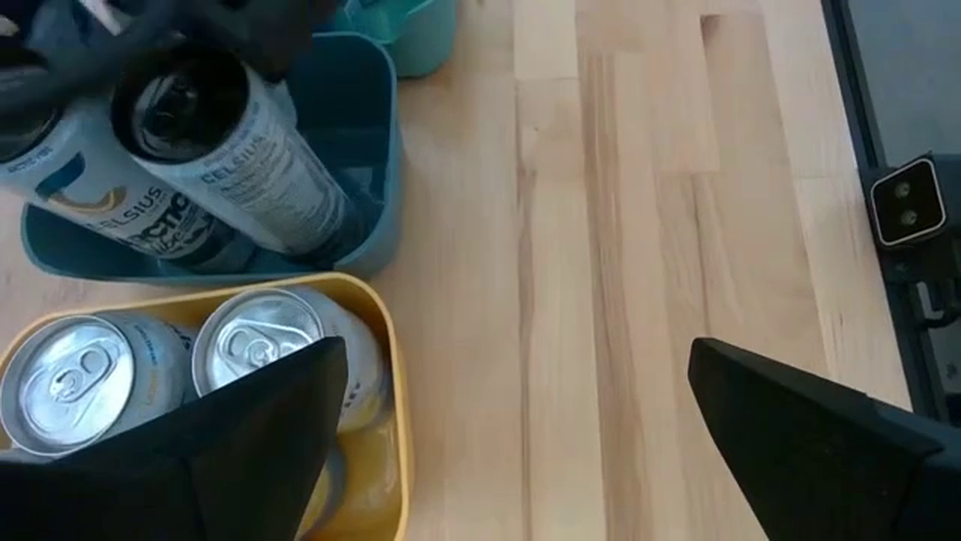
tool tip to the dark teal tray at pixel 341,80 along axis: 238 mm
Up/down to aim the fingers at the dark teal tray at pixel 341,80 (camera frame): up
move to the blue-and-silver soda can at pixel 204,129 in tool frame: 118 mm to the left, 45 mm up and 97 mm forward
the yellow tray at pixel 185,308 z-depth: 244 mm
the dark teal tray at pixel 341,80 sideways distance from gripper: 103 mm to the left
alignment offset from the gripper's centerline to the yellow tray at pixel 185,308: 162 mm to the left and 44 mm down
